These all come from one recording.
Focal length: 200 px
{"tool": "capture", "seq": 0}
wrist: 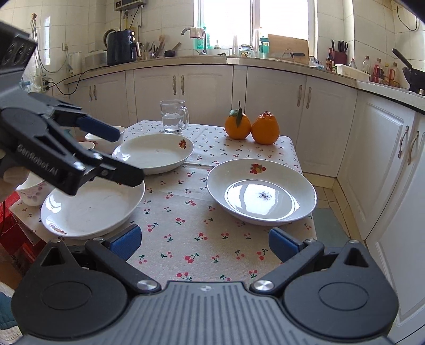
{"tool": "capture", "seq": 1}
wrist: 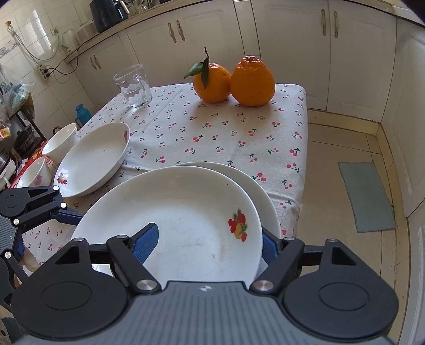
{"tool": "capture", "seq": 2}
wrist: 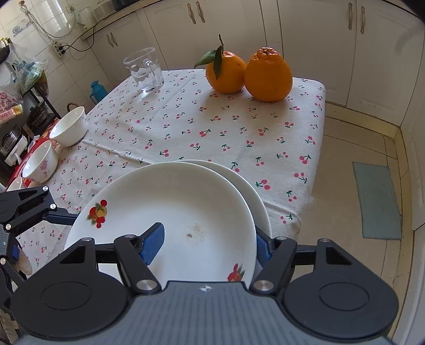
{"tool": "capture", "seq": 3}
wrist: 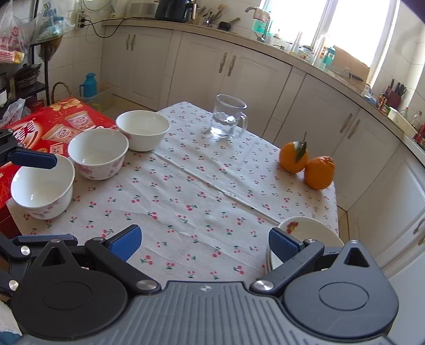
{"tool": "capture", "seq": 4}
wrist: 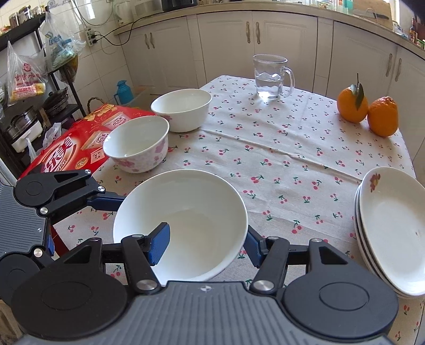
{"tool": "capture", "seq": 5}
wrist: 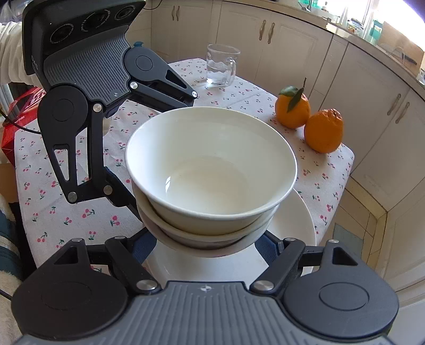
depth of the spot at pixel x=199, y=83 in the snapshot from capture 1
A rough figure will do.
Seen from the camera, the spot at pixel x=199, y=83 in the snapshot from capture 1 lies at a depth of 13 inches.
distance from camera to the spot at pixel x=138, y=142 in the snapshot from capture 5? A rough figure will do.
The distance from the camera to the spot at pixel x=138, y=142 in the snapshot from capture 5 comes out to 5 inches.
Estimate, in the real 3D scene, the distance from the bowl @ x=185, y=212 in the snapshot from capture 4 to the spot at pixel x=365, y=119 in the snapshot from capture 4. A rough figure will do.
A straight line from the bowl @ x=185, y=212 in the snapshot from capture 4 to the spot at pixel x=365, y=119 in the snapshot from capture 4 would be 19 inches long.
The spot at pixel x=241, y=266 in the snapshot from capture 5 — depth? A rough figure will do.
The z-distance from the camera to the spot at pixel x=241, y=266 in the snapshot from capture 5 is 8 inches.
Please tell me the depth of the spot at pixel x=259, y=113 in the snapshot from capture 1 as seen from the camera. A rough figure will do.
Measured from the camera, the spot at pixel x=259, y=113 in the snapshot from capture 1 is 13 inches away.
